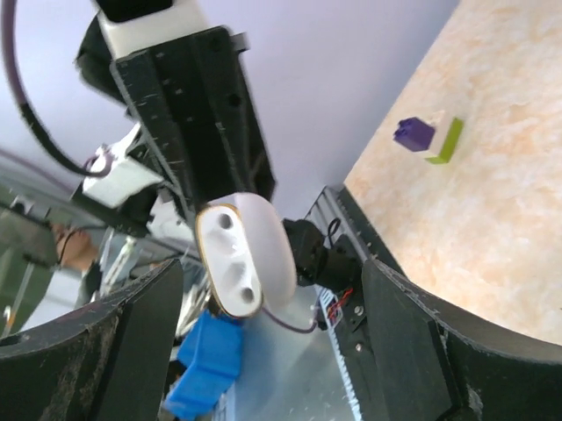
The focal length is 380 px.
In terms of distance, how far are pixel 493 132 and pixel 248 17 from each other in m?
0.493

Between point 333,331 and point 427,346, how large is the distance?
548mm

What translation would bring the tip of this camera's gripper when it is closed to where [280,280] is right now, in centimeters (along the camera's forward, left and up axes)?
(0.5, -0.3, -0.7)

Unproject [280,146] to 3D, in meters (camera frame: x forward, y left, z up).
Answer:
(0.847, 0.001, 0.141)

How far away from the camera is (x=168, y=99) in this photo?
8.92 inches

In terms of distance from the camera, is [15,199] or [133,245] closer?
[133,245]

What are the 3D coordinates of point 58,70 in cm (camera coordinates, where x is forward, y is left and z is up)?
(72.4, 42.6, 26.8)

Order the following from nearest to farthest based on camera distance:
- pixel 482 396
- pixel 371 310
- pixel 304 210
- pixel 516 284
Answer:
pixel 482 396 < pixel 371 310 < pixel 516 284 < pixel 304 210

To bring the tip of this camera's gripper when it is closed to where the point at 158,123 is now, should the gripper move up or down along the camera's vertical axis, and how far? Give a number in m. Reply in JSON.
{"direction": "up", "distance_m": 0.069}

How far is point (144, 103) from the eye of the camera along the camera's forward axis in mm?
209

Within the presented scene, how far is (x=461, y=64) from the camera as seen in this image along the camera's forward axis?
0.604 m

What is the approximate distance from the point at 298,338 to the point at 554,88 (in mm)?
540

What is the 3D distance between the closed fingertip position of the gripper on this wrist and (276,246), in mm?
9

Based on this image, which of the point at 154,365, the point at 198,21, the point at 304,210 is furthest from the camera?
the point at 304,210

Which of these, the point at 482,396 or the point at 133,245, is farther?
the point at 133,245

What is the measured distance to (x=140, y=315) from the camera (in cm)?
10.1

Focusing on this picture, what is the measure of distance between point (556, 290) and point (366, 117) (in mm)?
579

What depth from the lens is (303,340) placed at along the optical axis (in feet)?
2.226

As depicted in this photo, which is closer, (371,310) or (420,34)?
(371,310)

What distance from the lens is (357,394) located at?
1.611 feet

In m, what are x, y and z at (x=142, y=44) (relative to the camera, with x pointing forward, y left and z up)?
(0.216, 0.079, 0.095)

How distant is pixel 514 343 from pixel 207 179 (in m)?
0.199

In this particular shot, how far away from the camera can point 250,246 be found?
6.06 inches

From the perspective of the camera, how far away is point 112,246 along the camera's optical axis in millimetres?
764

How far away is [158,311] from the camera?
116 mm

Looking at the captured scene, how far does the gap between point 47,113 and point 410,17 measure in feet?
2.463

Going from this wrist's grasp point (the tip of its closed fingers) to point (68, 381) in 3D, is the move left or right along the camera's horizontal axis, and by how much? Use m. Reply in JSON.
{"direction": "left", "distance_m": 0.035}
